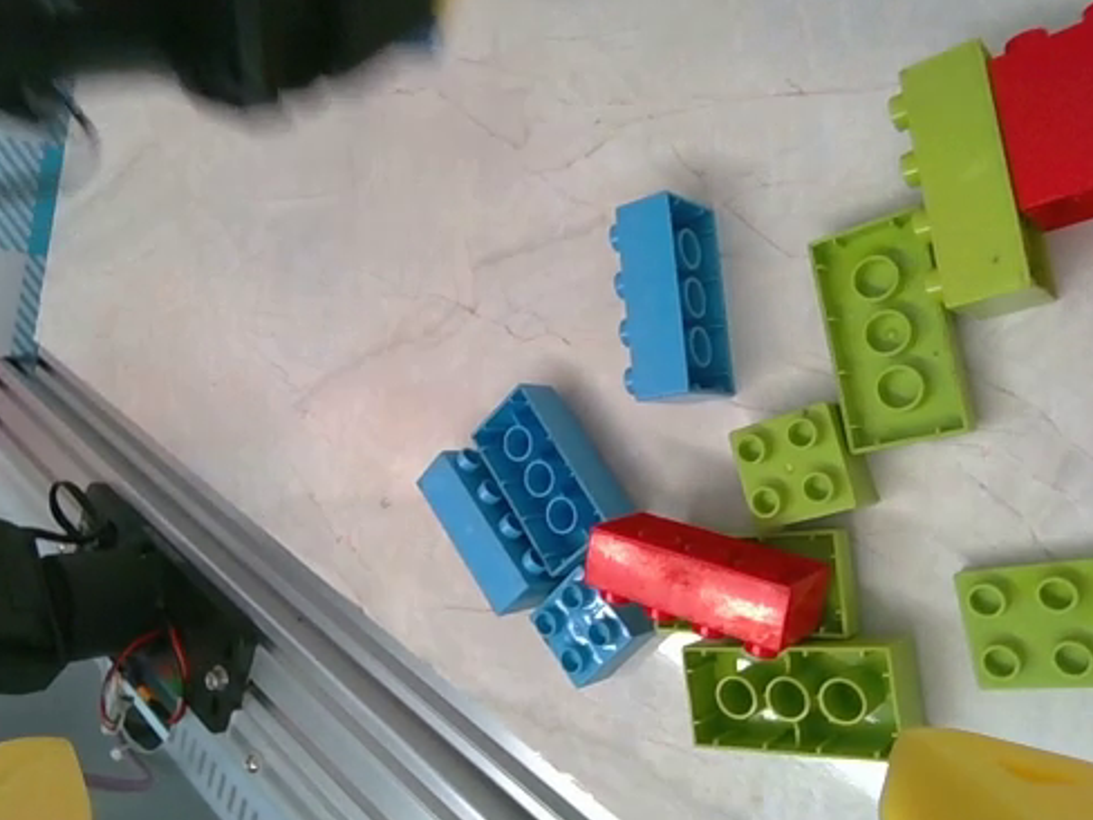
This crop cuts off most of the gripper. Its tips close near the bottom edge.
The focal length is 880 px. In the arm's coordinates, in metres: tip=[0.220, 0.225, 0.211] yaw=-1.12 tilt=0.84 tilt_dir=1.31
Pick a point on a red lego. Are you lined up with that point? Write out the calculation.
Red lego: at (1091, 133)
Going straight down, the gripper lands at: (944, 593)
Gap right in the image ≈ 0.042 m
Gap up in the image ≈ 0.111 m
Image right, in the arm's axes = (cos(yaw), sin(yaw)) = (cos(-1.12), sin(-1.12)) = (0.436, -0.900)
Image up, in the arm's axes = (-sin(yaw), cos(yaw)) = (0.900, 0.436)
Move = gap right · image right + gap up · image up = 0.042 · (0.436, -0.900) + 0.111 · (0.900, 0.436) = (0.118, 0.011) m
New position = tip + move = (0.220, 0.225) + (0.118, 0.011) = (0.338, 0.236) m
Length of the move = √(0.118² + 0.011²) = 0.119 m
Lined up (within 0.02 m)? 0.119 ≥ 0.02, so no
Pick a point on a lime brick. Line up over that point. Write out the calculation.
Lime brick: at (1087, 623)
Going straight down, the gripper lands at: (944, 593)
Gap right in the image ≈ 0.034 m
Gap up in the image ≈ -0.004 m
Image right, in the arm's axes = (cos(yaw), sin(yaw)) = (cos(-1.12), sin(-1.12)) = (0.436, -0.900)
Image up, in the arm's axes = (-sin(yaw), cos(yaw)) = (0.900, 0.436)
Move = gap right · image right + gap up · image up = 0.034 · (0.436, -0.900) + (-0.004) · (0.900, 0.436) = (0.011, -0.032) m
New position = tip + move = (0.220, 0.225) + (0.011, -0.032) = (0.231, 0.193) m
Length of the move = √(0.011² + (-0.032)²) = 0.034 m
Lined up to begin with (within 0.02 m)? 0.034 ≥ 0.02, so no
